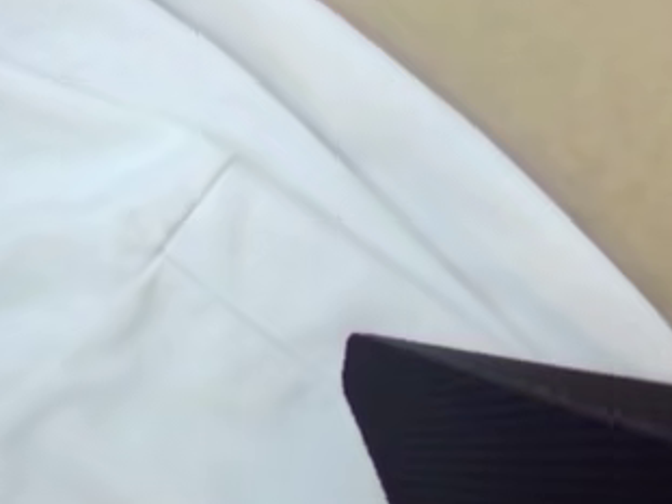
Estimate depth: the cloth @ column 106, row 228.
Options: 22 cm | 15 cm | 9 cm
Answer:
22 cm
So how far away from us is pixel column 636, row 260 in this picture?
Options: 53 cm | 237 cm | 112 cm | 25 cm
Answer:
25 cm
For this image, determine the depth of pixel column 543, row 228.
Options: 13 cm | 25 cm
Answer:
25 cm
What distance separates pixel column 48, row 494 from the camera?
Options: 23 cm | 6 cm | 3 cm | 12 cm
Answer:
23 cm
